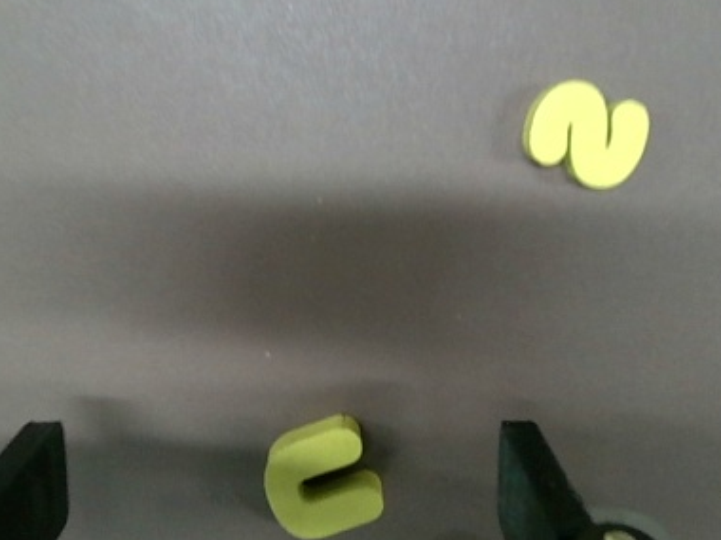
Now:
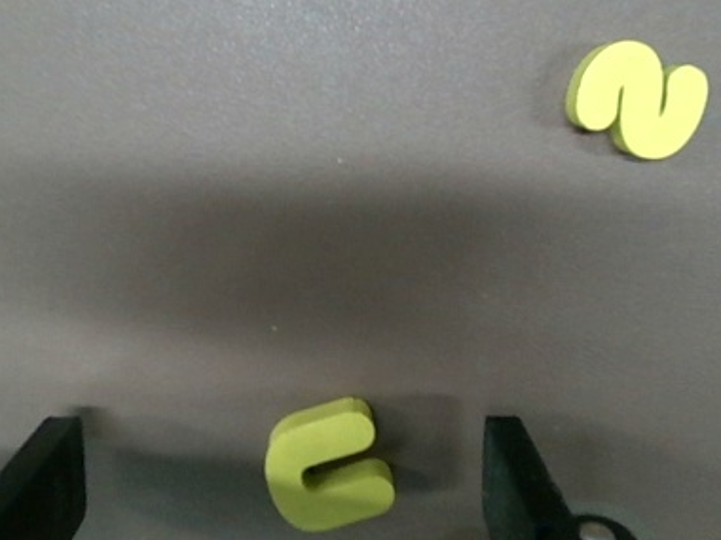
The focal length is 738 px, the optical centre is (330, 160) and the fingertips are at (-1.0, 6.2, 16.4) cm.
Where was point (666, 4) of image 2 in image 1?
[610, 45]
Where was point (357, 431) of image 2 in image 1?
[347, 446]
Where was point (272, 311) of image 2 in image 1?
[265, 329]
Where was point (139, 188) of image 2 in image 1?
[134, 213]
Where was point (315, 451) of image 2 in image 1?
[309, 466]
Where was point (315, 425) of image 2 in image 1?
[308, 442]
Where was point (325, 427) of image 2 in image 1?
[317, 443]
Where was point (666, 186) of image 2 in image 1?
[620, 210]
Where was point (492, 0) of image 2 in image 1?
[451, 49]
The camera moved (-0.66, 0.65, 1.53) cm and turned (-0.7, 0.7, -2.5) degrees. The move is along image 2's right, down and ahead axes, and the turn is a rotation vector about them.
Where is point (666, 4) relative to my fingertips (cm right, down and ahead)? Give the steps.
Match in image 1: (610, 45)
Lens distortion: small
Without the rotation = (610, 45) rotated by (0.7, -0.7, 2.5) degrees = (605, 48)
Shift in x = 605 - 666 = -61 px
Pixels from centre = 605 - 330 = 275 px
Depth = (focal length * move right - pixels from centre * move ahead) / shift = (738 * (-0.66) - 275 * 1.53) / (-61) = (-487.08 - 420.75) / (-61) = -907.83 / (-61) = 14.9 cm
Right of the camera = (x - centre x) * depth / focal length = (666 - 330) * 14.9 / 738 = 6.8 cm
Down from the camera = (y - centre y) * depth / focal length = (4 - 160) * 14.9 / 738 = -3.1 cm
From the fingertips = (right, down, depth) - fingertips = (6.8, -3.1, 14.9) - (-1.0, 6.2, 16.4) = (7.8, -9.3, -1.5) cm
Between the fingers? no
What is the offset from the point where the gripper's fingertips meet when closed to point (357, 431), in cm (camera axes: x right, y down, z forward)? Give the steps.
Match in image 1: (347, 446)
Lens distortion: small
Without the rotation = (347, 446) rotated by (0.7, -0.7, 2.5) degrees = (326, 436)
Shift in x = 326 - 357 = -31 px
Pixels from centre = 326 - 330 = -4 px
Depth = (focal length * move right - pixels from centre * move ahead) / shift = (738 * (-0.66) - (-4) * 1.53) / (-31) = (-487.08 - (-6.12)) / (-31) = -480.96 / (-31) = 15.5 cm
Right of the camera = (x - centre x) * depth / focal length = (357 - 330) * 15.5 / 738 = 0.6 cm
Down from the camera = (y - centre y) * depth / focal length = (431 - 160) * 15.5 / 738 = 5.7 cm
From the fingertips = (right, down, depth) - fingertips = (0.6, 5.7, 15.5) - (-1.0, 6.2, 16.4) = (1.6, -0.5, -0.9) cm
Between the fingers? yes
